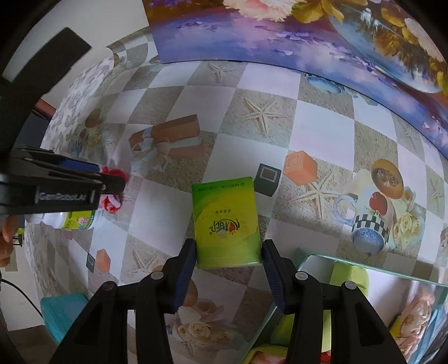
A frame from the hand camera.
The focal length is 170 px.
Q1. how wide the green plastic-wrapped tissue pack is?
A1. 4.5 cm

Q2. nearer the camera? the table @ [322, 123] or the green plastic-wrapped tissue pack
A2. the green plastic-wrapped tissue pack

